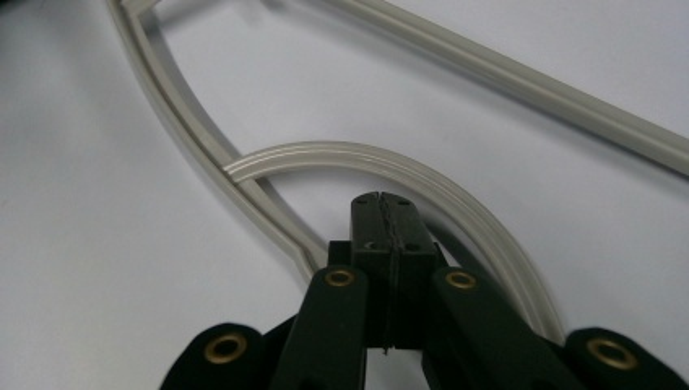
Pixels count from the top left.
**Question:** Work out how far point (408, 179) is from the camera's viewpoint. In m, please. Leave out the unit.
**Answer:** 0.109

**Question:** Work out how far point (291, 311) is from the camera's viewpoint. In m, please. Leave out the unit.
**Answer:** 0.099

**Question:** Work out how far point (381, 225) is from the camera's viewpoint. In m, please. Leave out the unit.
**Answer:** 0.084

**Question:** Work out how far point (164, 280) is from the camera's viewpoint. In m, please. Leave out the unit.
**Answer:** 0.126

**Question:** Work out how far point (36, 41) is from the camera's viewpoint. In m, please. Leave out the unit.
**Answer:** 0.182

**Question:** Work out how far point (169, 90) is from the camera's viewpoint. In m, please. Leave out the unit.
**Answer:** 0.158

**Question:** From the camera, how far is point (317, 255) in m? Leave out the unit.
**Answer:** 0.104

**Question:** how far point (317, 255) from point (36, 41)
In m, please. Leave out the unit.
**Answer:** 0.196

